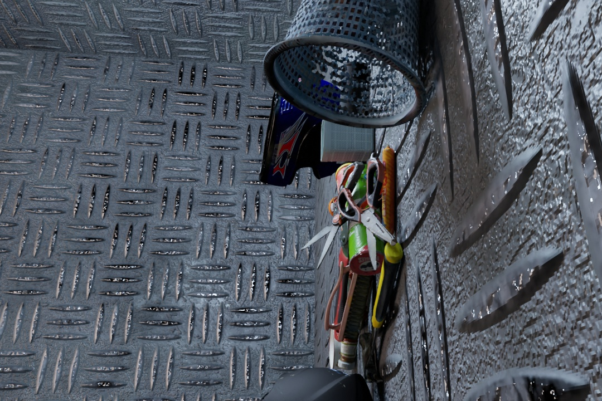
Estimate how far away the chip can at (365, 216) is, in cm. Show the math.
Edges: (355, 161), (373, 274)
Actual size across the line of sight: about 22.1 cm
Size in pixels = sqrt((373 - 355)^2 + (274 - 161)^2) = 114 px
Focal length: about 510 px
Distance = focal length * actual size / size in pixels = 510 * 22.1 / 114 = 98.9 cm
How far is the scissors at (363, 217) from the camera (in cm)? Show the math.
Edges: (374, 158), (370, 270)
Actual size across the line of sight: about 19.1 cm
Size in pixels = sqrt((374 - 370)^2 + (270 - 158)^2) = 112 px
Distance = focal length * actual size / size in pixels = 510 * 19.1 / 112 = 87.0 cm
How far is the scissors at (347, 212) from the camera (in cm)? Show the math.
Edges: (362, 164), (317, 266)
Actual size across the line of sight: about 20.9 cm
Size in pixels = sqrt((362 - 317)^2 + (266 - 164)^2) = 111 px
Distance = focal length * actual size / size in pixels = 510 * 20.9 / 111 = 96.0 cm
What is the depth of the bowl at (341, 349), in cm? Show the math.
Edges: (335, 330), (335, 368)
Actual size across the line of sight: about 9.9 cm
Size in pixels = 368 - 330 = 38 px
Distance = focal length * actual size / size in pixels = 510 * 9.9 / 38 = 132.9 cm
